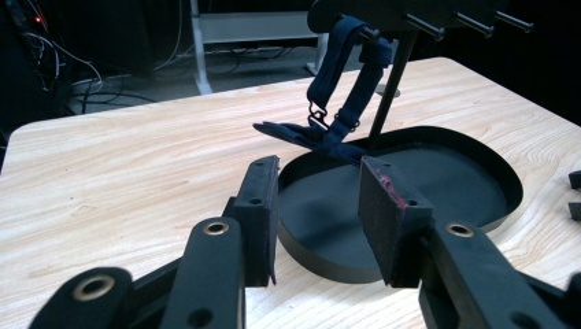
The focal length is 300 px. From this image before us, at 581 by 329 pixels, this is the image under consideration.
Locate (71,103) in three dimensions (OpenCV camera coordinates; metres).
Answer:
(-1.082, -0.304, 1.459)

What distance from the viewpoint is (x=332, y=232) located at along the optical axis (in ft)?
0.989

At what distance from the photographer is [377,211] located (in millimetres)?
88

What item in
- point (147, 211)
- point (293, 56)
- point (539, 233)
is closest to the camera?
point (147, 211)

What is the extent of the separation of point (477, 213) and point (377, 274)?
164mm

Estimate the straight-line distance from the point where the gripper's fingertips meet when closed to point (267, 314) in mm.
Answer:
172

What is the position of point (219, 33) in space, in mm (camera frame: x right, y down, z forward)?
(-369, -684, 1544)

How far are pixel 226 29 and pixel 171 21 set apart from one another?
1.335 feet

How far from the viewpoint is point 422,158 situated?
1.308 ft

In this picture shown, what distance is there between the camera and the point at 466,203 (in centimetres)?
34.5

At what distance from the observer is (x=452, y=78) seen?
1.963 ft

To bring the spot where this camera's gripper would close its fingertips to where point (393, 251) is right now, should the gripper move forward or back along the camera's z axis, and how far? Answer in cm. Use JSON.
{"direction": "back", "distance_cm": 3.7}

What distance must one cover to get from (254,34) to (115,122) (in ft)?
4.557

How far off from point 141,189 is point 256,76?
1632mm

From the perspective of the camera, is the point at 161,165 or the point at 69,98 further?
the point at 69,98

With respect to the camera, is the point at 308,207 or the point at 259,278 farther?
the point at 308,207

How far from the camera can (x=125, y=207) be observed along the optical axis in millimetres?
302

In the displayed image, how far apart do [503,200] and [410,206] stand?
36.0 cm

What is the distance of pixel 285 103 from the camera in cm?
47.2

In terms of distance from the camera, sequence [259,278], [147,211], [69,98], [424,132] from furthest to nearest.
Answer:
[69,98] > [424,132] > [147,211] > [259,278]

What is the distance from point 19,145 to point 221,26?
4.453 feet

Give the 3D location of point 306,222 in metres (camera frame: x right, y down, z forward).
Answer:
(0.016, 0.060, 0.307)

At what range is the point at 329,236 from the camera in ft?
0.977

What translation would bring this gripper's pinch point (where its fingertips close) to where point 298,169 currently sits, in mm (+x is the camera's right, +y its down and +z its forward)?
(-1, -2, 230)

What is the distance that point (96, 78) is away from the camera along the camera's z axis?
163.2cm

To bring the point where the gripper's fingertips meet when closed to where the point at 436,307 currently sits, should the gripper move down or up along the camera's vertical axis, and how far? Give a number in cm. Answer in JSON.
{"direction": "down", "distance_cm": 2.4}

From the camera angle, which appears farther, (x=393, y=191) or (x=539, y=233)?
(x=539, y=233)
